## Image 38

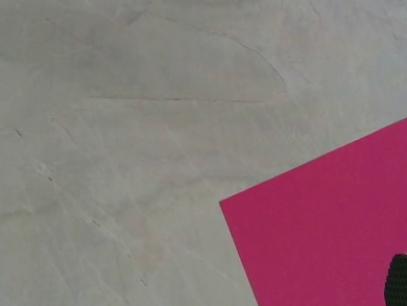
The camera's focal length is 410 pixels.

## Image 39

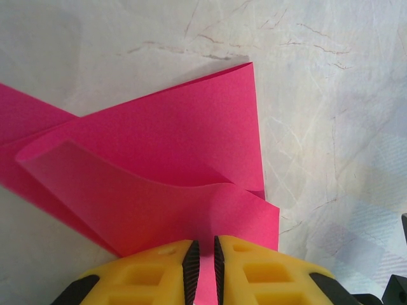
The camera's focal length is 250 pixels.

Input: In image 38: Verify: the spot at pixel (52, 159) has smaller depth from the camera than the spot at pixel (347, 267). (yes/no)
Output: yes
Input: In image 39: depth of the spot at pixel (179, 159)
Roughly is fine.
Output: It's 7 centimeters away.
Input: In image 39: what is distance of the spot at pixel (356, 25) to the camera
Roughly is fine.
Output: The camera is 11 centimeters from the spot at pixel (356, 25).
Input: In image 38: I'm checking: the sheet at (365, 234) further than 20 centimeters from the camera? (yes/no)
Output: yes
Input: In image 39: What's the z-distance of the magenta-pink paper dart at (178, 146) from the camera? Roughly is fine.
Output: 7 centimeters or so.
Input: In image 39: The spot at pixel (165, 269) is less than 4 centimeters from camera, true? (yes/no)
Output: no
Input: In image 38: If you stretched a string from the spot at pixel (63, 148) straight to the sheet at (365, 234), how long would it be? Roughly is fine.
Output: approx 19 centimeters
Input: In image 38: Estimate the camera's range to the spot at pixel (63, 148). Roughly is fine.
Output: Looks like 21 centimeters.
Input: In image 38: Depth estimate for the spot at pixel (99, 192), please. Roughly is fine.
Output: Estimated at 21 centimeters.
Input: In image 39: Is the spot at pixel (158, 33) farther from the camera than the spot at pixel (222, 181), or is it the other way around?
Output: Looks like the spot at pixel (222, 181).
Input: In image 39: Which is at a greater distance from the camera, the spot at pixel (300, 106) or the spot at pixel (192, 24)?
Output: The spot at pixel (300, 106), I'd say.
